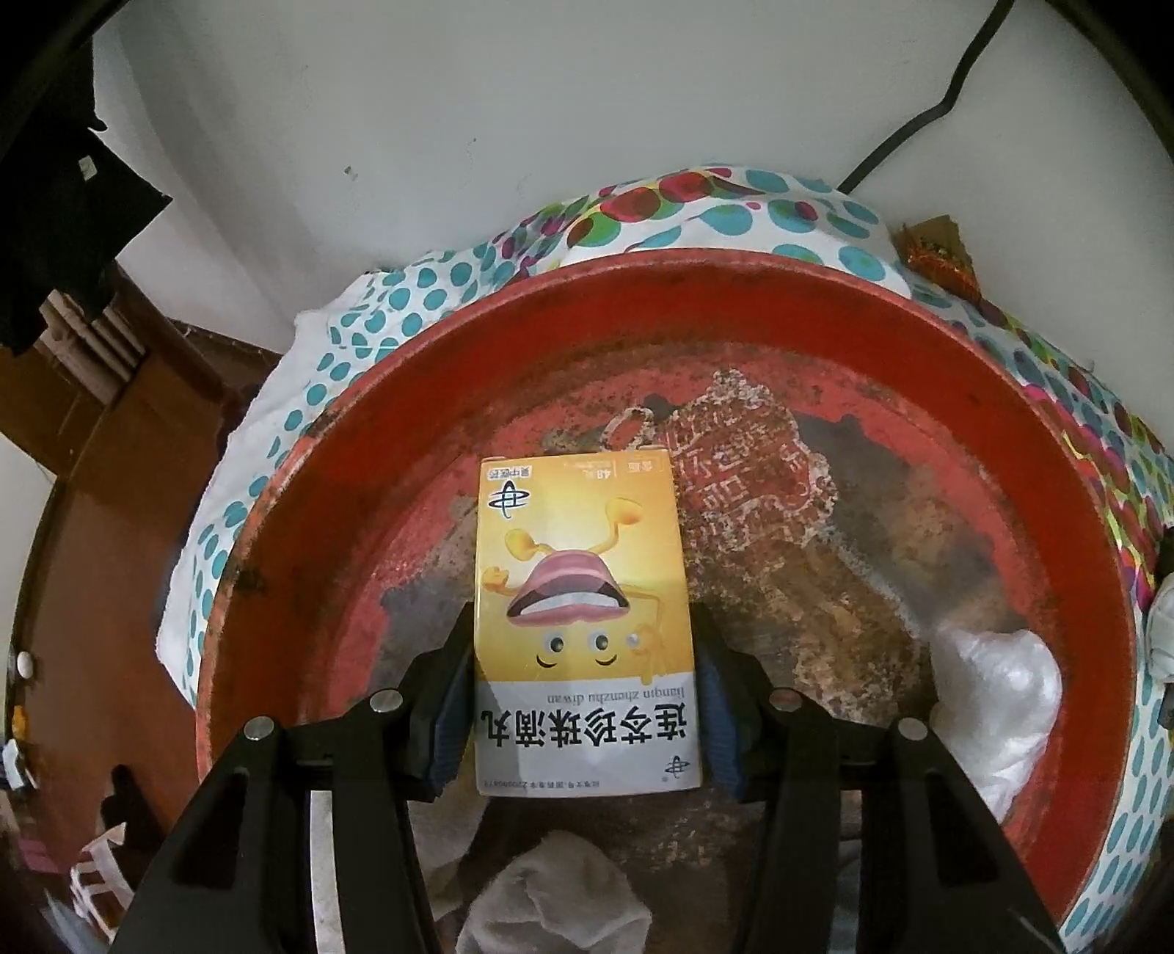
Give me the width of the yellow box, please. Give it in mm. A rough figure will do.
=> 49 mm
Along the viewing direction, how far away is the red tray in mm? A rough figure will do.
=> 117 mm
